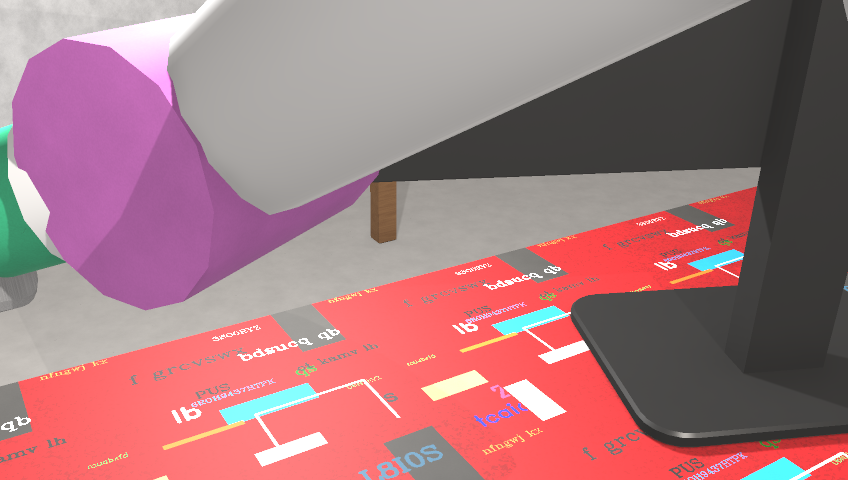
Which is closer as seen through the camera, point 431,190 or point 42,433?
point 42,433

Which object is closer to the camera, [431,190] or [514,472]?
[514,472]

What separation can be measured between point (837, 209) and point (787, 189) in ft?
0.12

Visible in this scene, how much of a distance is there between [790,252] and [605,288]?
17.6 centimetres

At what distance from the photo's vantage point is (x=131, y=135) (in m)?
0.29

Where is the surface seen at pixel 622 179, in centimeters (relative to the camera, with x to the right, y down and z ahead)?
(66.2, -20.2, 275.2)

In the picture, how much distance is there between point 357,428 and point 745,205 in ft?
1.65

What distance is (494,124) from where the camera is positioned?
455 mm

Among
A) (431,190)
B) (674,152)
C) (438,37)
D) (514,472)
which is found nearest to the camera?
(438,37)

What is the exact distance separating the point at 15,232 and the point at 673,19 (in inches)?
11.29

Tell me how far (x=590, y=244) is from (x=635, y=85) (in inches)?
10.92

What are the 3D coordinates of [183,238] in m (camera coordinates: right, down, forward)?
(-0.086, -0.001, 0.294)

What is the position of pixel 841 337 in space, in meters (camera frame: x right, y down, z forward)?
(0.285, 0.067, 0.564)

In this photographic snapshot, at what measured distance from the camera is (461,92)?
20.2 centimetres

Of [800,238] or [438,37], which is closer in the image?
[438,37]

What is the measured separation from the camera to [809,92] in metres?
0.45

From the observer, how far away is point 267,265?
2127 mm

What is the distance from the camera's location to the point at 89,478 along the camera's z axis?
17.27 inches

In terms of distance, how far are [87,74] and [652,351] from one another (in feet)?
1.29

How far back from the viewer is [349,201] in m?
0.38

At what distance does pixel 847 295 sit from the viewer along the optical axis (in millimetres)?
620

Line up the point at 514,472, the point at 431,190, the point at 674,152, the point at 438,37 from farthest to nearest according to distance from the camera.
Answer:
the point at 431,190, the point at 674,152, the point at 514,472, the point at 438,37

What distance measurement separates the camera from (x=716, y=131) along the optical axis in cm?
47.8
